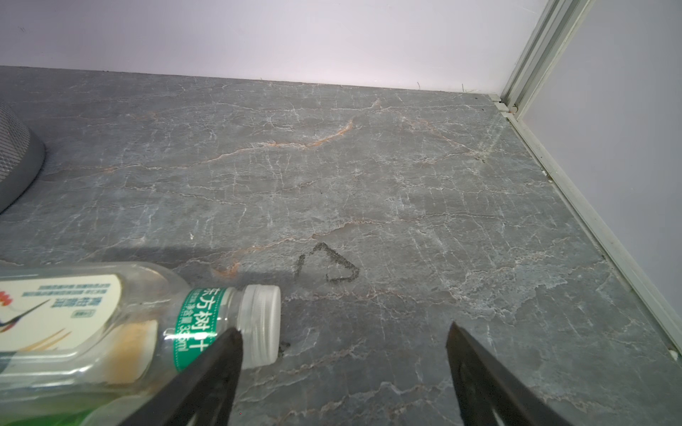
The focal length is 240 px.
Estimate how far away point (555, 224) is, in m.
0.222
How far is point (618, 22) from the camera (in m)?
0.254
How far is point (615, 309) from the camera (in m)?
0.176
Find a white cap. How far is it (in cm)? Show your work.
Location: (261, 299)
Opposite edges: (237, 326), (279, 328)
Apparent size = √((279 − 237)² + (328 − 326)²) = 42 px
Real size ≈ 2.1 cm
Distance from the camera = focal length × real size ÷ apparent size = 240 × 2.1 ÷ 42 = 12.0 cm
